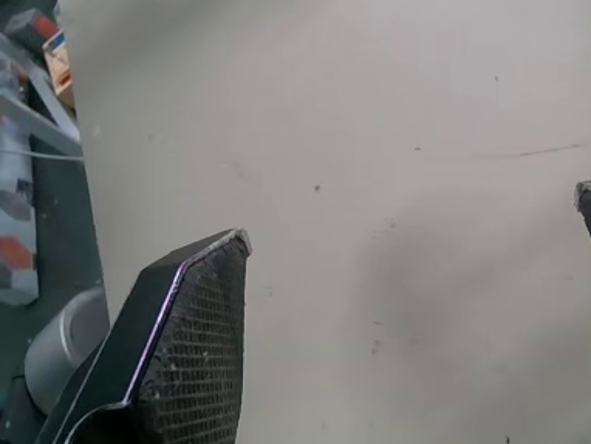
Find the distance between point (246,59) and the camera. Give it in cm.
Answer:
20.7 centimetres.
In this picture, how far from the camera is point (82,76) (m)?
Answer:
0.252 metres.
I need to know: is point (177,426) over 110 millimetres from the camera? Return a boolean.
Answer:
False
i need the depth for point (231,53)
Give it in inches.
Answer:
8.4 inches.
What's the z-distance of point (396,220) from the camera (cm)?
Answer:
14.6 centimetres.
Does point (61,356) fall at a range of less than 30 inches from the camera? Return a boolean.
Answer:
True
